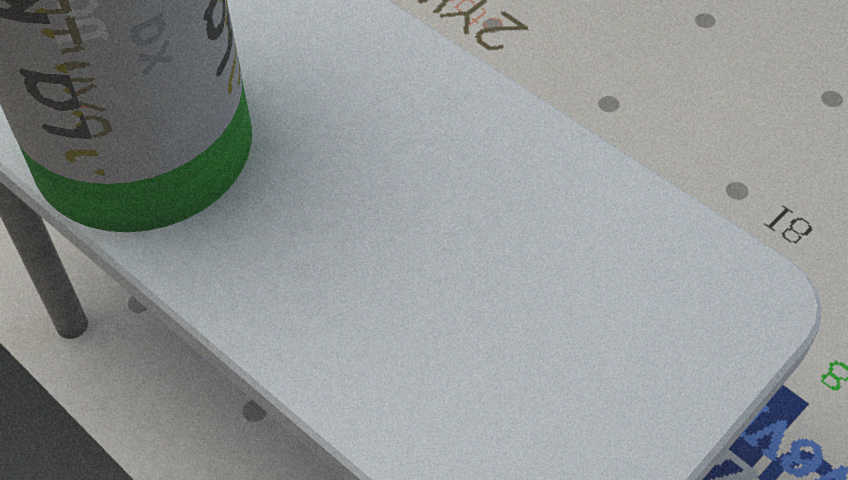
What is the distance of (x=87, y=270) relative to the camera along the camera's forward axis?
352mm

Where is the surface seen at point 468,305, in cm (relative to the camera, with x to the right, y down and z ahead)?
(0.8, 1.2, 22.9)

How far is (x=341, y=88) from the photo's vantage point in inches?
10.17

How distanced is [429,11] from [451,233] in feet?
0.596

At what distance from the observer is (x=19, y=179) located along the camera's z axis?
0.247 meters

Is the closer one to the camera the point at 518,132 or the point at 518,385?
the point at 518,385

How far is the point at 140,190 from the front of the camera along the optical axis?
0.230m

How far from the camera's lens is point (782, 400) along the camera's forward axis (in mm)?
326

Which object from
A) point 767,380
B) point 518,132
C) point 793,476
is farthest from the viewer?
point 793,476

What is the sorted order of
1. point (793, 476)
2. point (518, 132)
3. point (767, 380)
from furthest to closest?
point (793, 476) → point (518, 132) → point (767, 380)

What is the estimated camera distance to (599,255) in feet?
0.769

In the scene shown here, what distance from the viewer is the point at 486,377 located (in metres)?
0.221

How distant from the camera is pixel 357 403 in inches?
8.59

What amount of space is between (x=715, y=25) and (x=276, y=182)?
7.94 inches

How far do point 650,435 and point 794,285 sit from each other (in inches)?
1.60

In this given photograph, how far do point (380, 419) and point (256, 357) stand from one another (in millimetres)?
25

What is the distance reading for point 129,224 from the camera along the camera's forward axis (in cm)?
23.7

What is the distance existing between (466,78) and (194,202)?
60 mm

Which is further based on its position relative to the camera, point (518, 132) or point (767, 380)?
point (518, 132)

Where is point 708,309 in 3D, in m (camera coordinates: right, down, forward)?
(0.050, 0.012, 0.227)

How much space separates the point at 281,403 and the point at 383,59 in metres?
0.079

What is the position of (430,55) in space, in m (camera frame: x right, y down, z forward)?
(0.001, -0.037, 0.263)
